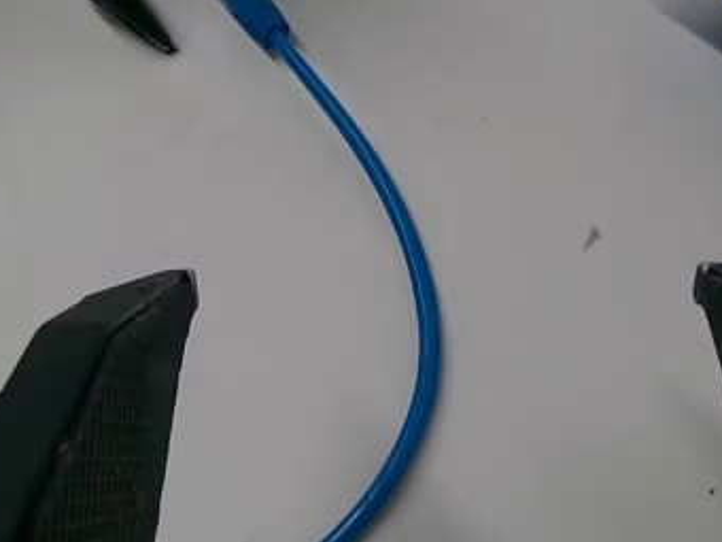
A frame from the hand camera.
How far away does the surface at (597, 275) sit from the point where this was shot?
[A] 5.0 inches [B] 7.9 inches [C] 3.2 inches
B
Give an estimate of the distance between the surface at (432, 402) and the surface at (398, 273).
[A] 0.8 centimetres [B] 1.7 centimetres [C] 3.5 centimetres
C
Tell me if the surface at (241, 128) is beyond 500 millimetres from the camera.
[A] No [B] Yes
A
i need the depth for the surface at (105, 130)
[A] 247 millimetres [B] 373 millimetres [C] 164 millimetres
A
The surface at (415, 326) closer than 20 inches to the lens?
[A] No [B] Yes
B
